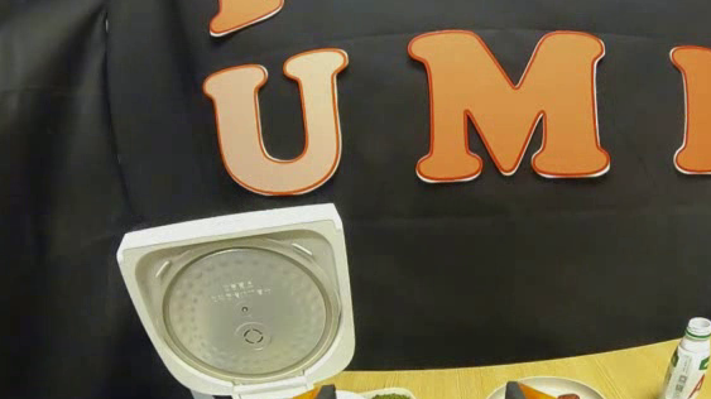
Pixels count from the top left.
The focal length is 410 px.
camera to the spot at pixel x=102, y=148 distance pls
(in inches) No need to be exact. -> 34
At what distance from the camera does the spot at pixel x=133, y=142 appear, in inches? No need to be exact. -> 36
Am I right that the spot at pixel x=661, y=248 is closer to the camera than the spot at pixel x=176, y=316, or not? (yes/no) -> no
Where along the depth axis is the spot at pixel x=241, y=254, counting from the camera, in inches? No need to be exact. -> 16
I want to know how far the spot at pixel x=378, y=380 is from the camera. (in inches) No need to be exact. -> 27
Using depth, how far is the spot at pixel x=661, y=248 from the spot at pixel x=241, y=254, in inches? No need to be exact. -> 28
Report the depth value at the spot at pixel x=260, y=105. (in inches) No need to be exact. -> 33
